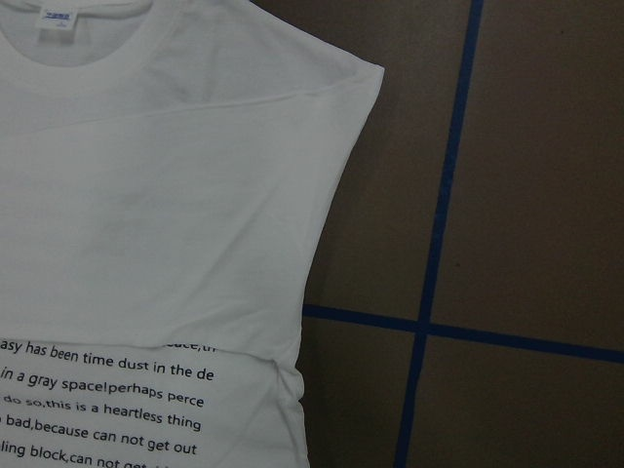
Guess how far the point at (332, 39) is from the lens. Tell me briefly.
Around 38.0 centimeters.
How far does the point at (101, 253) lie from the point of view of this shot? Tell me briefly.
That's 37.7 centimeters.
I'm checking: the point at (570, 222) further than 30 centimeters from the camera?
yep
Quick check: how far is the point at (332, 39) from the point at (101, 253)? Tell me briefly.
26.4 centimeters or so.
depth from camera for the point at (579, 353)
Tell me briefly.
Somewhere near 37.8 centimeters.
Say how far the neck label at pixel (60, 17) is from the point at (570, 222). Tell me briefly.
approx 46.4 centimeters
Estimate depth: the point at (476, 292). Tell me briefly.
Around 37.8 centimeters.
